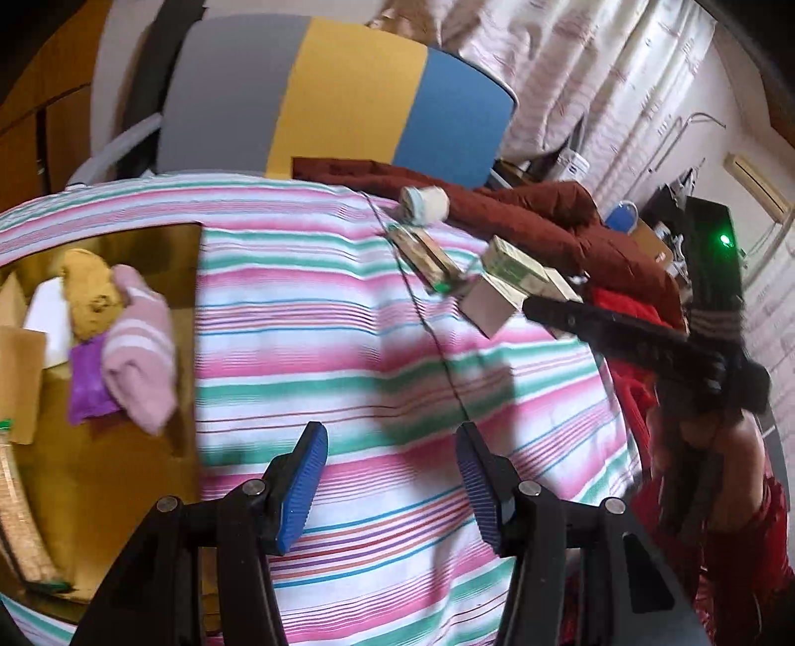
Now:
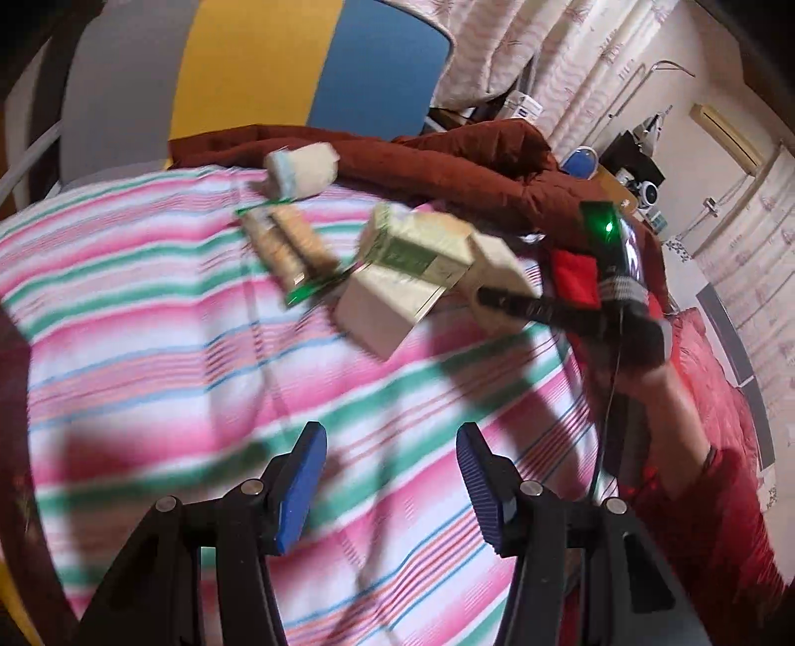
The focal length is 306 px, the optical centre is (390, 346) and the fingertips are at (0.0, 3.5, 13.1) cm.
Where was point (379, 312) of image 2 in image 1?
[495, 304]
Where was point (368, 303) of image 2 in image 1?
[489, 296]
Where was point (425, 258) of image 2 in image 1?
[521, 274]
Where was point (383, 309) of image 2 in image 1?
[500, 301]
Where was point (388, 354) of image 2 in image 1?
[495, 332]
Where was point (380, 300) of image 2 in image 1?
[500, 294]
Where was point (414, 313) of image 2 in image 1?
[516, 306]
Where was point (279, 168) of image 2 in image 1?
[413, 202]
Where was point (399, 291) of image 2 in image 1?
[507, 292]
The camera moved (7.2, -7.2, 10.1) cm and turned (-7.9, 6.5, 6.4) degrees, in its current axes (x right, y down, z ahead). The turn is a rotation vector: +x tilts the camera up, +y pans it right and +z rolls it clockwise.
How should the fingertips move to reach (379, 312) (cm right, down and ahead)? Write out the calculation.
Match in image 1: (495, 304)
Lens distortion: too large to triangulate
Estimated depth ≈ 19.4 cm
Right of the camera = (x − centre x) × depth / focal length = (379 − 390) × 19.4 / 306 = -0.7 cm
Down from the camera = (y − centre y) × depth / focal length = (312 − 346) × 19.4 / 306 = -2.2 cm
Offset = (right, down, depth) − fingertips = (-0.7, -2.2, 19.4) − (0.0, 3.5, 13.1) = (-0.7, -5.7, 6.3) cm
Between the fingers? no
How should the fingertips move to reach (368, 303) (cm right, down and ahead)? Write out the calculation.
Match in image 1: (489, 296)
Lens distortion: too large to triangulate
Estimated depth ≈ 19.4 cm
Right of the camera = (x − centre x) × depth / focal length = (368 − 390) × 19.4 / 306 = -1.4 cm
Down from the camera = (y − centre y) × depth / focal length = (303 − 346) × 19.4 / 306 = -2.7 cm
Offset = (right, down, depth) − fingertips = (-1.4, -2.7, 19.4) − (0.0, 3.5, 13.1) = (-1.4, -6.2, 6.3) cm
Between the fingers? no
